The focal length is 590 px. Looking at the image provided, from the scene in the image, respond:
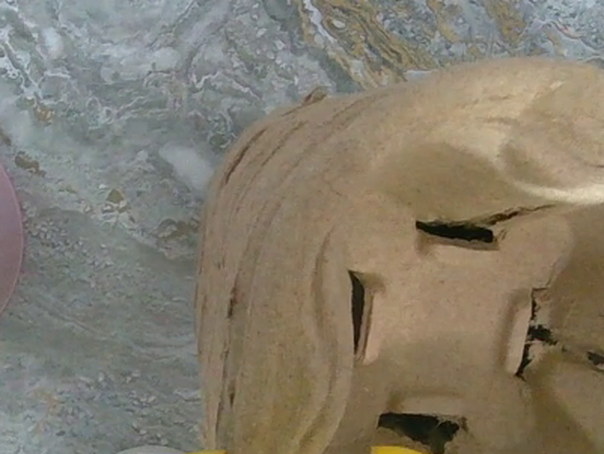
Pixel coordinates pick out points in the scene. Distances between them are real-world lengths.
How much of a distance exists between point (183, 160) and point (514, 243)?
13.6cm

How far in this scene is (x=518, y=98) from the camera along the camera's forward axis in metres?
0.084

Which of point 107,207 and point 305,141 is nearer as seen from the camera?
point 305,141

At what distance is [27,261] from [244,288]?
0.170 m

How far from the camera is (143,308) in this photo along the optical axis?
9.16 inches

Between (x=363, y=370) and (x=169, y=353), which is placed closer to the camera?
(x=363, y=370)

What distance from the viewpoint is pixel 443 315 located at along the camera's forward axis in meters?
0.135

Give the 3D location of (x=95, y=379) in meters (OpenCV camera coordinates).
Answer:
(-0.083, 0.061, 0.233)

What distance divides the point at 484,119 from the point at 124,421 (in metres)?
0.205

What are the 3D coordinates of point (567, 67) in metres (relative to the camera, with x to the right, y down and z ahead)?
(0.038, -0.023, 0.086)

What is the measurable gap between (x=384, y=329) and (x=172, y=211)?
0.405ft

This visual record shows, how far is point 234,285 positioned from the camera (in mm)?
86

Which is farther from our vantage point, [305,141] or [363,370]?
[363,370]

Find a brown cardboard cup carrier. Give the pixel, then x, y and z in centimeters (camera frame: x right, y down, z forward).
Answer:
(478, 287), at (4.0, 1.4, 13.5)

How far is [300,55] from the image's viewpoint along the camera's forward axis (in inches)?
9.08

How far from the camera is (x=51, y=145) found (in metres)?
0.220

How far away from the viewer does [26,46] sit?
0.704 ft

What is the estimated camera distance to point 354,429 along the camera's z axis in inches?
5.12
